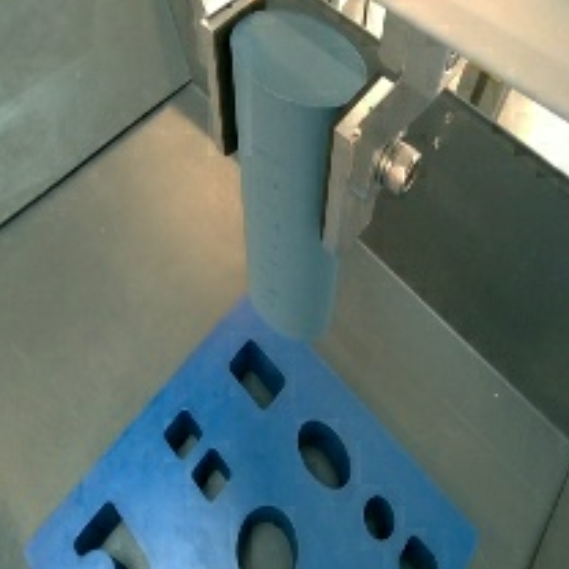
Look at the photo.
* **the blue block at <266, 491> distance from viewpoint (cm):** 31.9
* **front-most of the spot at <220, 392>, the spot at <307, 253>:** spot at <307, 253>
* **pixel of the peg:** <288, 176>
